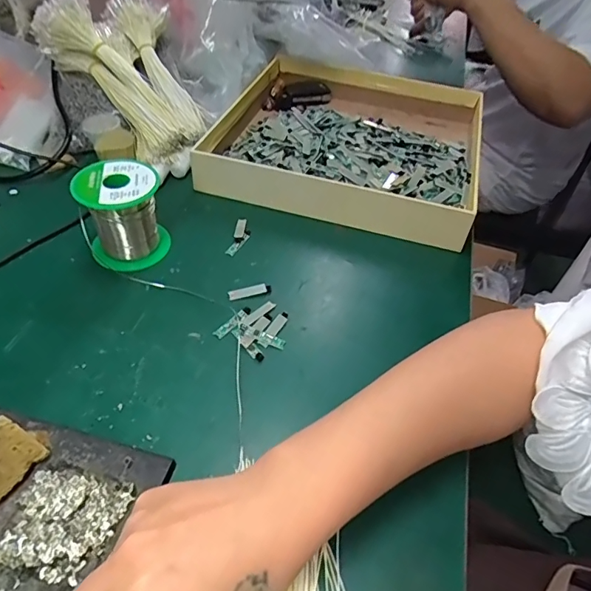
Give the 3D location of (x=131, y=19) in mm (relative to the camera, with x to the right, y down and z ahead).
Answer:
(-174, -293, 498)

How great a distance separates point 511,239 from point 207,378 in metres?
0.921

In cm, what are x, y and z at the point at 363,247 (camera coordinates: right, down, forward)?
(6.5, -4.6, 44.8)

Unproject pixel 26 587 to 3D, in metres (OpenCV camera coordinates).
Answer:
(-0.135, 0.147, 0.235)

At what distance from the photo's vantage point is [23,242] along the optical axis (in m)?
0.414

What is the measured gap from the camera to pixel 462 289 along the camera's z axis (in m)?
0.418

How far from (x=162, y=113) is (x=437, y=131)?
0.354 m

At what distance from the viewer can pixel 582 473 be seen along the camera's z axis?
268 mm

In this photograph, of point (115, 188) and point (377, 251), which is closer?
point (115, 188)

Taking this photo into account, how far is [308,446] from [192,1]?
1.715 feet

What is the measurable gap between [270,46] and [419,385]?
518mm

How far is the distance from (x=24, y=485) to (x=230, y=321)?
17.1cm

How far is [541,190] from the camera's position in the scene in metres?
0.916

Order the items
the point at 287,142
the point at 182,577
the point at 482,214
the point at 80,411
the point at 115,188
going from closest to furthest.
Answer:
the point at 182,577 < the point at 80,411 < the point at 115,188 < the point at 287,142 < the point at 482,214

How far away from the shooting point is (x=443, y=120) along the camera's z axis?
0.598 meters

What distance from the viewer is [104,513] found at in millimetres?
264

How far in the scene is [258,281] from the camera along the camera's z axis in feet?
1.331

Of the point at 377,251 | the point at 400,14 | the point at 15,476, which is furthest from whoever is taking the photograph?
the point at 400,14

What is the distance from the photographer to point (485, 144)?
2.942 ft

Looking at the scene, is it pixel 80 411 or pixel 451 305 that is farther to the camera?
pixel 451 305

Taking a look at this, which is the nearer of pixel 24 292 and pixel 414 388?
pixel 414 388

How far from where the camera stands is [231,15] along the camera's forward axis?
52.3 cm

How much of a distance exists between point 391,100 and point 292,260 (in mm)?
290
